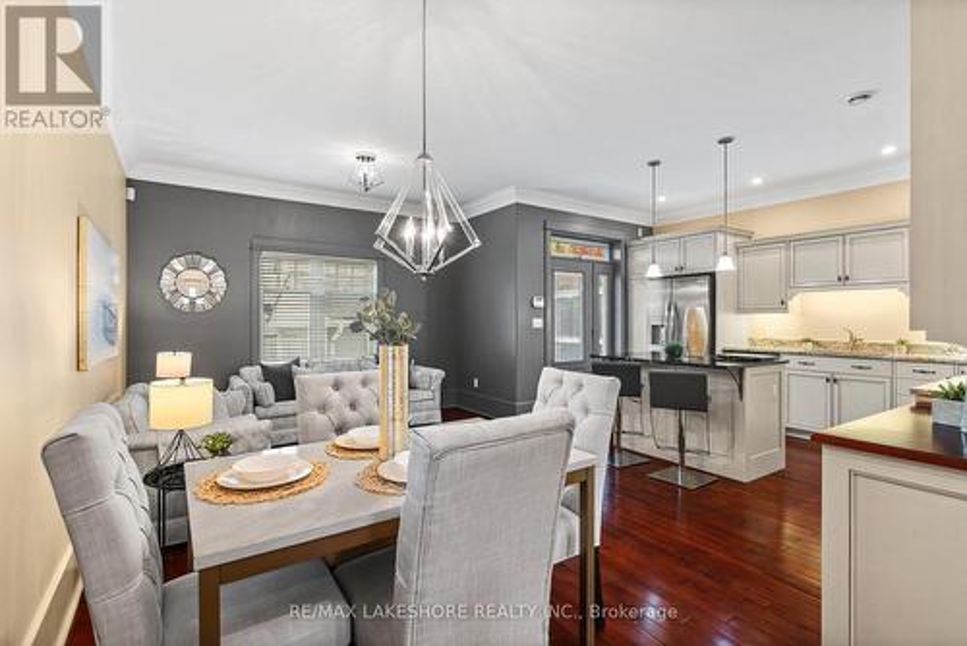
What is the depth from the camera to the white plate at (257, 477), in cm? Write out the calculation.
Opposite edges: (216, 476), (310, 473)
True size across the line of sight ≈ 30.7 cm
Size in the image = √((310 − 216)² + (476 − 473)²) = 94 px
Focal length ≈ 470 px
Depth = focal length × true size / size in the image = 470 × 30.7 / 94 = 153.5 cm
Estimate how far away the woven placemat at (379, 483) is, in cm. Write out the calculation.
Opposite edges: (364, 466), (401, 494)
True size across the line of sight ≈ 15.1 cm
Size in the image = √((401 − 364)² + (494 − 466)²) = 46 px
Depth = focal length × true size / size in the image = 470 × 15.1 / 46 = 154.3 cm
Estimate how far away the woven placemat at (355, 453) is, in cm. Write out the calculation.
Opposite edges: (325, 449), (376, 456)
True size across the line of sight ≈ 20.9 cm
Size in the image = √((376 − 325)² + (456 − 449)²) = 51 px
Depth = focal length × true size / size in the image = 470 × 20.9 / 51 = 192.6 cm
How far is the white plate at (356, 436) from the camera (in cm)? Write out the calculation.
Opposite edges: (333, 440), (379, 438)
True size across the line of sight ≈ 19.6 cm
Size in the image = √((379 − 333)² + (440 − 438)²) = 46 px
Depth = focal length × true size / size in the image = 470 × 19.6 / 46 = 200.3 cm
